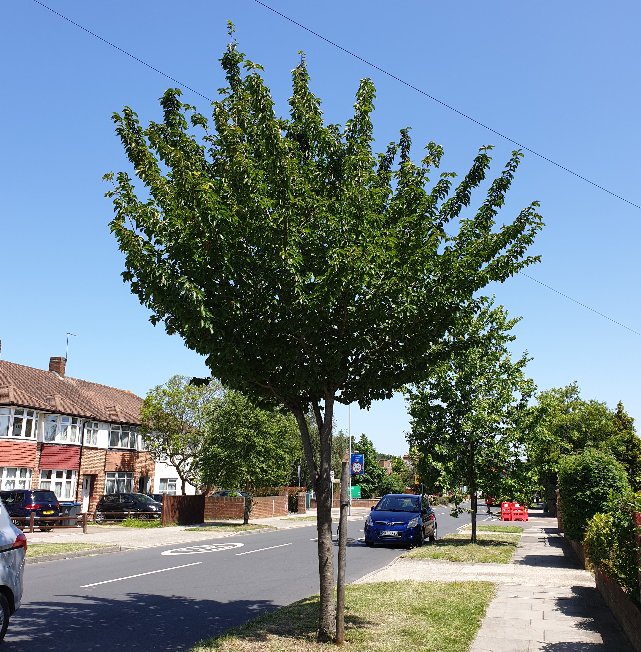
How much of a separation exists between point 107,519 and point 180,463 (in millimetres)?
7713

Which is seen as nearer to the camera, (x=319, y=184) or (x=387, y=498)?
(x=319, y=184)

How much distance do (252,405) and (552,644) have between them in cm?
2217

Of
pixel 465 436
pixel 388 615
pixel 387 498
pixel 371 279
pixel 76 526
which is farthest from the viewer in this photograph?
pixel 76 526

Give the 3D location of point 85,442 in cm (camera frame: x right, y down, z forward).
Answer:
(-1441, 717, 3703)

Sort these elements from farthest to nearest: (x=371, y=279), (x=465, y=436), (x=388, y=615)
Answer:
(x=465, y=436) → (x=388, y=615) → (x=371, y=279)

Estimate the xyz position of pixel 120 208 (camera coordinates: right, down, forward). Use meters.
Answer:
(-2.22, -1.30, 6.68)

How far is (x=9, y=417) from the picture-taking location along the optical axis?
3081 cm

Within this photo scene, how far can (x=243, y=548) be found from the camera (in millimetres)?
18844

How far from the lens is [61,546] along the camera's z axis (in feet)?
59.8

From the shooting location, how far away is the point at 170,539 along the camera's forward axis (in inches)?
875

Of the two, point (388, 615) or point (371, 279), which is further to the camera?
point (388, 615)

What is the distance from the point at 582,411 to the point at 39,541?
171 ft

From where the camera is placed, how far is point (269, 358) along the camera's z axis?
7.18m

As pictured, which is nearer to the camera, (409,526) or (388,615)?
(388,615)

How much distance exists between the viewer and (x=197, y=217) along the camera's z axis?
6422 mm

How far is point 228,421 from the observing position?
92.8 ft

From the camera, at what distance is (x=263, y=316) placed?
22.9 ft

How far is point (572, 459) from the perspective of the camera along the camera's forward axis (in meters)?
13.1

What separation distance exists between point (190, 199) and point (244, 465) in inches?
889

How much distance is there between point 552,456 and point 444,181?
15.4m

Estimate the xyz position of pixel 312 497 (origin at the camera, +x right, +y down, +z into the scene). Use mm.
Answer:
(-747, 15189, 53250)

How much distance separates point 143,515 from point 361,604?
26.7 m
